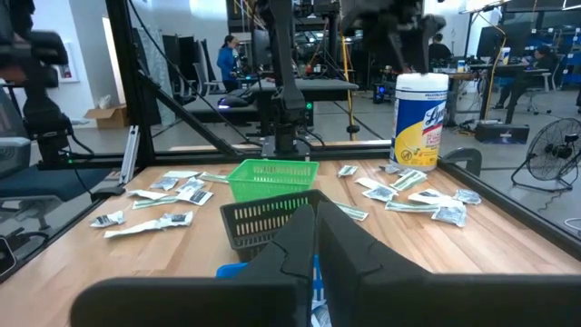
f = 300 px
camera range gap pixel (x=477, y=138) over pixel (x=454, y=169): 115 inches.
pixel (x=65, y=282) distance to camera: 14 inches.
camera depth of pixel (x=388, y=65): 17 inches.
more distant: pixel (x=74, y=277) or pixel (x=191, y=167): Pixel (x=191, y=167).
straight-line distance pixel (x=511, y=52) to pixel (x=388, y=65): 168 inches.
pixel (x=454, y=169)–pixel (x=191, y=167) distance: 24 inches.
